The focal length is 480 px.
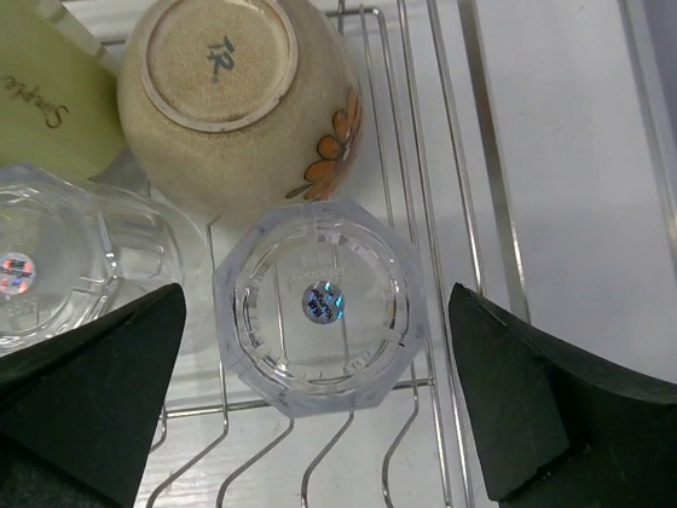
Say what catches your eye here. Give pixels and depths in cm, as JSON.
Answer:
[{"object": "upturned cream bowl", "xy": [238, 85], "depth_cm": 16.7}, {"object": "pale yellow-green mug", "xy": [0, 85], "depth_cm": 15.1}]

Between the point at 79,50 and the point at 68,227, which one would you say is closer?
the point at 68,227

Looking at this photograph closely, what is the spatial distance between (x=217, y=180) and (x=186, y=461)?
15.4cm

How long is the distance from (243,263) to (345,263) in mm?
31

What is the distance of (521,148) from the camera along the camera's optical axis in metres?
0.26

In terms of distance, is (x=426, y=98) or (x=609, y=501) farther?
(x=426, y=98)

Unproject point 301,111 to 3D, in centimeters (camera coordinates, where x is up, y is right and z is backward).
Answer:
(5.2, -1.4, -17.2)

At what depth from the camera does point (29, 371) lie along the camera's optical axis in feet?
0.27

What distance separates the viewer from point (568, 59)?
0.875ft

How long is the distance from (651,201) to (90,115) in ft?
0.94

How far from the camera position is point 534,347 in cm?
9.5

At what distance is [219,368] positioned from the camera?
0.817 feet

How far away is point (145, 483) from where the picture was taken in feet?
0.80

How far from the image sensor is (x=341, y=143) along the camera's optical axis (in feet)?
0.64

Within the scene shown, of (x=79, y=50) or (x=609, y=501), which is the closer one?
(x=609, y=501)

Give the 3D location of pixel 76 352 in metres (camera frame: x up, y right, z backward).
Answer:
(-0.019, -0.051, -0.093)

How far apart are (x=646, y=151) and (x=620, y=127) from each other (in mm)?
19

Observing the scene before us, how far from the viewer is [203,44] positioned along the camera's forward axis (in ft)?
0.55
